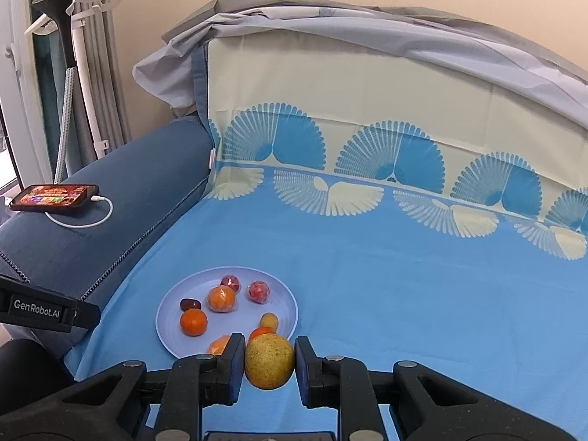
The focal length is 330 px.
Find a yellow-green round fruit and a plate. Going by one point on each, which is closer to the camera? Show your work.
Yellow-green round fruit: at (269, 363), depth ≈ 12.3 cm
Plate: at (172, 310), depth ≈ 47.5 cm
Depths: 12.3 < 47.5
Closer: yellow-green round fruit
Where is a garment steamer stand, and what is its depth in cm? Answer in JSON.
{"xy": [70, 59], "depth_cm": 65.1}
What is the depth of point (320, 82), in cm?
69.2
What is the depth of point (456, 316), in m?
0.453
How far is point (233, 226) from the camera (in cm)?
67.7
